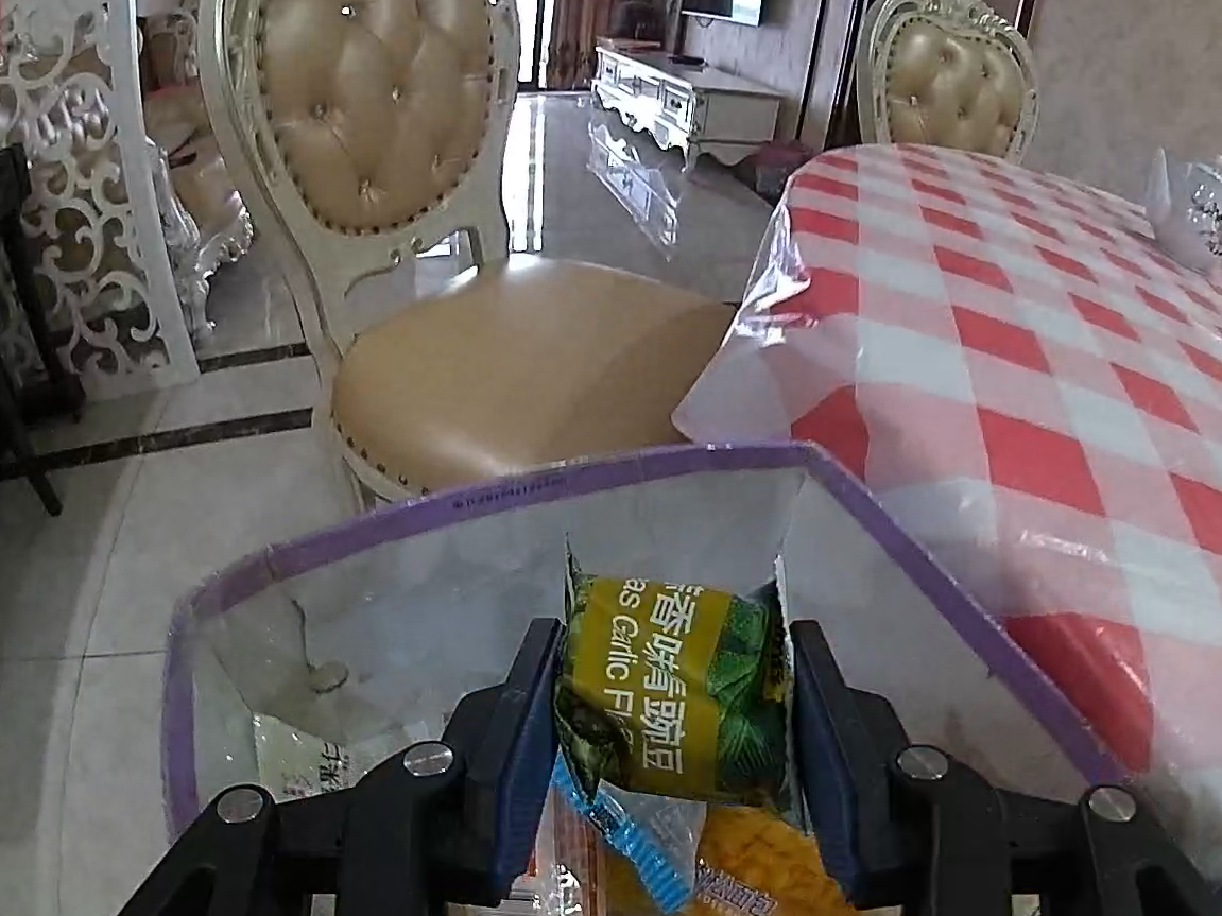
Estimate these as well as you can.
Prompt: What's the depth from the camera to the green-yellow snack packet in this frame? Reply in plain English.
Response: Approximately 0.098 m.

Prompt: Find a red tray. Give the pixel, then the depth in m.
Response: I can't spot any red tray.

